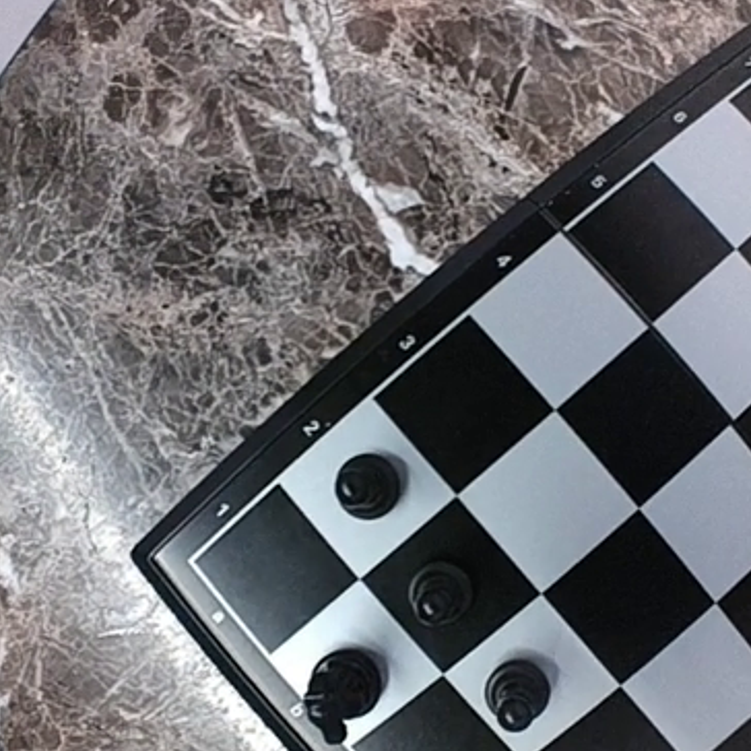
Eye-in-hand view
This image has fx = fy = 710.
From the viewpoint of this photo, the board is 0.165 metres away.
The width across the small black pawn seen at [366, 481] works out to 0.015 metres.
